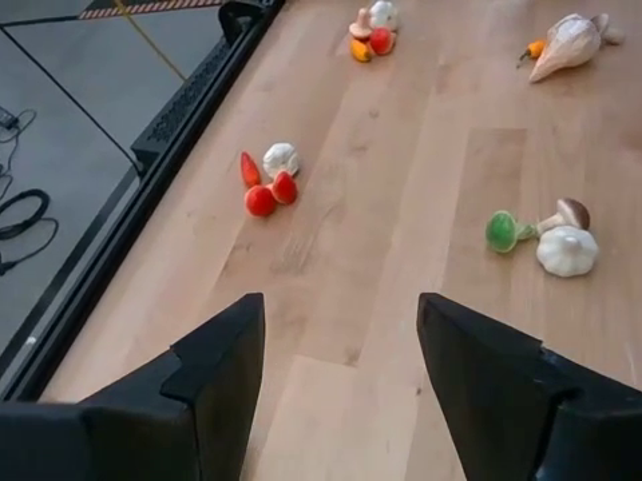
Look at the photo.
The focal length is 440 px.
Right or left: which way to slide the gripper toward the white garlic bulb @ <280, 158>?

left

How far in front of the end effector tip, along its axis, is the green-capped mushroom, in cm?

20.4

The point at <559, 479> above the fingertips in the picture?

No

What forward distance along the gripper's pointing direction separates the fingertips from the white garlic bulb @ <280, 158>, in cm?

32.7

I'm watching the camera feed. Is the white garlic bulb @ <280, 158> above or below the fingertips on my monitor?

Above

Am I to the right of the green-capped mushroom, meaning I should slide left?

No

